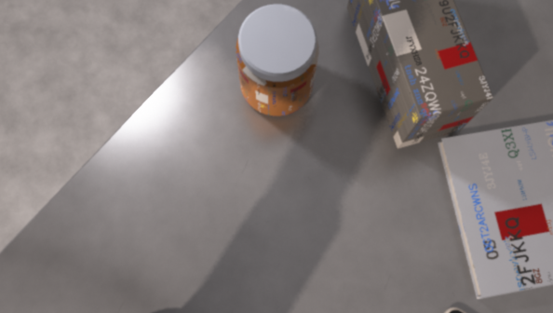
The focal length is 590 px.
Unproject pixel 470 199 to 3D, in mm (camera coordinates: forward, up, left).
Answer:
(546, -40, -181)

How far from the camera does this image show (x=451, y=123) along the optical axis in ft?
1.763

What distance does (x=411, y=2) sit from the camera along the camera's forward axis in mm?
514

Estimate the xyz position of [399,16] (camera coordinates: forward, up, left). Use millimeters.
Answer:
(510, 121, -106)

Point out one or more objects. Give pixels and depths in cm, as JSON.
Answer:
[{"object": "box", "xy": [415, 44], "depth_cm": 50.3}, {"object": "jar", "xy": [276, 59], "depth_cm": 49.1}]

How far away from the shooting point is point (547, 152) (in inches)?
22.02

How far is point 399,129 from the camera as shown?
548 millimetres

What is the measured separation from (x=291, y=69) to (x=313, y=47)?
0.026 metres

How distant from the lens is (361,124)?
57.9 centimetres

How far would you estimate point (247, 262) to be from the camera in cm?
54.3

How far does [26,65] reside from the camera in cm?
137.6

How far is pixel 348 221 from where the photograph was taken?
1.817 ft
